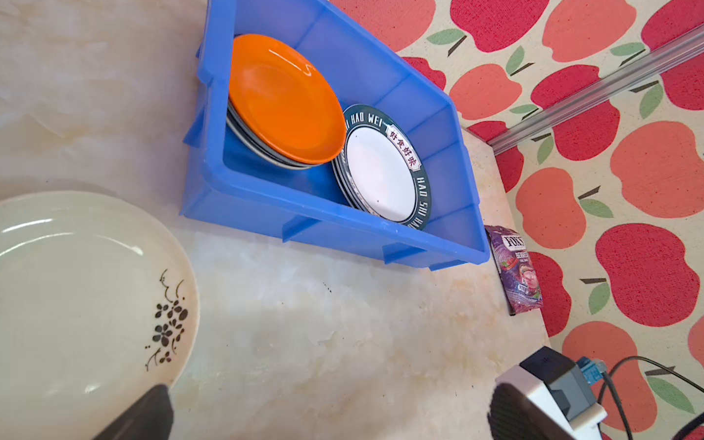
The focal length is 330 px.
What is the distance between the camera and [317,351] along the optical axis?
1.056ft

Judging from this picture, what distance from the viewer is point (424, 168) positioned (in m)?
0.52

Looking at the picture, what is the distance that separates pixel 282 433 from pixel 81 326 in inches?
6.75

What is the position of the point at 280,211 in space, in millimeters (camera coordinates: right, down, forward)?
(-59, -7, 263)

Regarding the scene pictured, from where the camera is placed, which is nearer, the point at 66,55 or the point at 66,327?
the point at 66,327

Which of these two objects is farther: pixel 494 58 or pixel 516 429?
pixel 494 58

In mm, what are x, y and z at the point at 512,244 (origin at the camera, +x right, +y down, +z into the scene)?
(318, 44, 679)

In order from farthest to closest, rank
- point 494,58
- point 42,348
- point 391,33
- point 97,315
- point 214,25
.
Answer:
point 494,58 > point 391,33 > point 214,25 > point 97,315 > point 42,348

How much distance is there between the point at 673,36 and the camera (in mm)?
676

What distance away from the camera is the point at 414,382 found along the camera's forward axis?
0.40 metres

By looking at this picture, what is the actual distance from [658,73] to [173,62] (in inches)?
35.77

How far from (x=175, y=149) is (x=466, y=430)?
1.519 feet

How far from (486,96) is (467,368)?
55.3 cm

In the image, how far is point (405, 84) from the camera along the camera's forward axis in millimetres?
462

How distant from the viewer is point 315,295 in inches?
13.42

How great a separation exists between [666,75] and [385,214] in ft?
2.33

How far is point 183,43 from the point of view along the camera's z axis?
0.33m

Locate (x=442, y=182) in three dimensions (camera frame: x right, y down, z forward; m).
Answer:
(0.131, -0.053, 0.491)

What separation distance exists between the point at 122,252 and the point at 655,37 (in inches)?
37.38

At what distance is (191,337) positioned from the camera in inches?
9.23

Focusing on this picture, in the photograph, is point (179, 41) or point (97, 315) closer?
point (97, 315)

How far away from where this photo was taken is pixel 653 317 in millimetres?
666

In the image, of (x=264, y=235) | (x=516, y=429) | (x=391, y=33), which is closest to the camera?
(x=516, y=429)
